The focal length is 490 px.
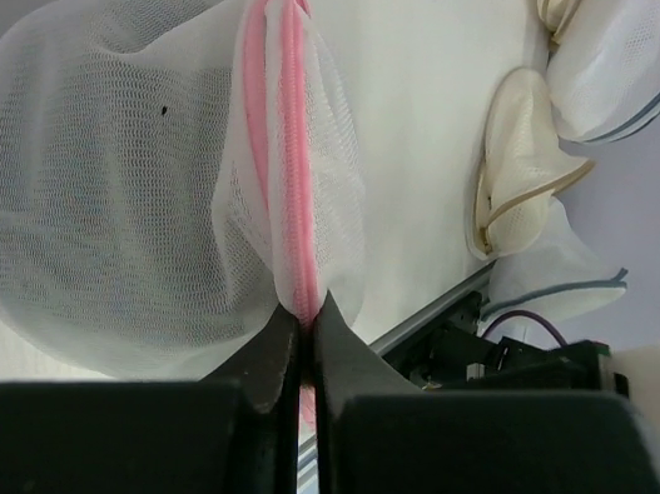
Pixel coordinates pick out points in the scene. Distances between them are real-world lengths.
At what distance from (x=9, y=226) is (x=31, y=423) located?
0.16 m

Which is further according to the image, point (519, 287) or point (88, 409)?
point (519, 287)

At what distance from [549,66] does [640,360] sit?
47.4 centimetres

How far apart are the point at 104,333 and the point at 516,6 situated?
498mm

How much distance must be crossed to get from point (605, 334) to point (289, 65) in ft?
2.36

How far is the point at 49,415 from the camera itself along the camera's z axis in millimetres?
33

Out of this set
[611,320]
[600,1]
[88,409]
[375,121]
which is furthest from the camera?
[611,320]

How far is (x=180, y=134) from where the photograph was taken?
6.87 inches

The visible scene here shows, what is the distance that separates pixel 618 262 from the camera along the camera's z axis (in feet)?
2.17

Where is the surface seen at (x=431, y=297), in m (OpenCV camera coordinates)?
(0.106, 0.052, 0.521)

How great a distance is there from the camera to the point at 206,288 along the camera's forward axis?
0.549ft

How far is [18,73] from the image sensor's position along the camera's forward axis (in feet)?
0.55

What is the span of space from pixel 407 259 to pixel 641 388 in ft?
0.94

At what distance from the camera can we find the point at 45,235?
0.545 ft

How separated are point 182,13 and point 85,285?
126 millimetres

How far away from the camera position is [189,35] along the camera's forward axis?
0.17 meters

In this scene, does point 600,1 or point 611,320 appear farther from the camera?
point 611,320

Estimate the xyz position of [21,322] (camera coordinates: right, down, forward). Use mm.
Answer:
(-108, 26, 168)

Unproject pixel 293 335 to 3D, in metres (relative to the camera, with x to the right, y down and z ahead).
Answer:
(-0.008, 0.019, 0.104)

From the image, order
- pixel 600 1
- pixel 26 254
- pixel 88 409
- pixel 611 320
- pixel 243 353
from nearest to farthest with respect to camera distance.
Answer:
pixel 88 409 → pixel 243 353 → pixel 26 254 → pixel 600 1 → pixel 611 320

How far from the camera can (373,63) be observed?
0.35 metres

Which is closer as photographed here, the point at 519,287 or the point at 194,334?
the point at 194,334

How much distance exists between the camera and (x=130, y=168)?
170 mm
